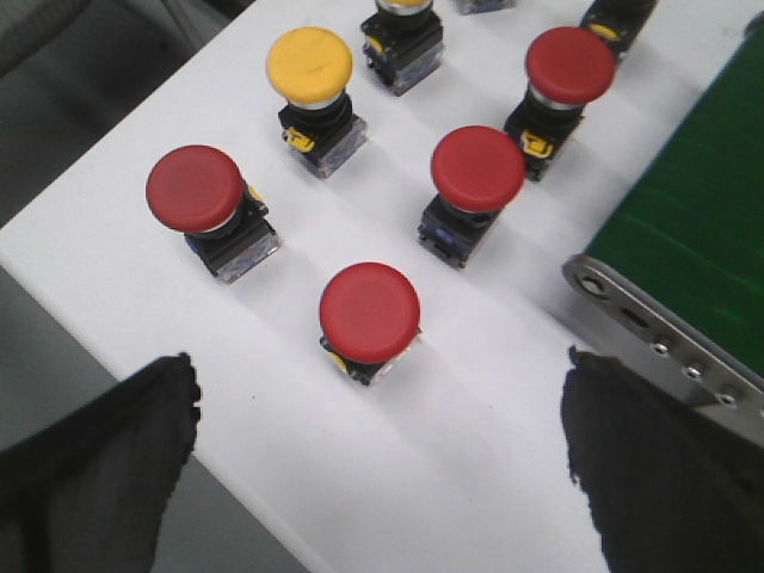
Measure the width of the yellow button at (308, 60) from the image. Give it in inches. It's about 1.4 inches across.
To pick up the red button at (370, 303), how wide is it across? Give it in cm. It's about 3.7 centimeters across.
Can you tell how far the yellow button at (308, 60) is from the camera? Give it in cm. Somewhere near 25.5 centimeters.
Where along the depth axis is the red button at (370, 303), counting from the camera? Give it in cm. I'd estimate 22.0 centimeters.
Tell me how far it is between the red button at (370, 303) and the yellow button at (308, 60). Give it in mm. Roughly 112 millimeters.
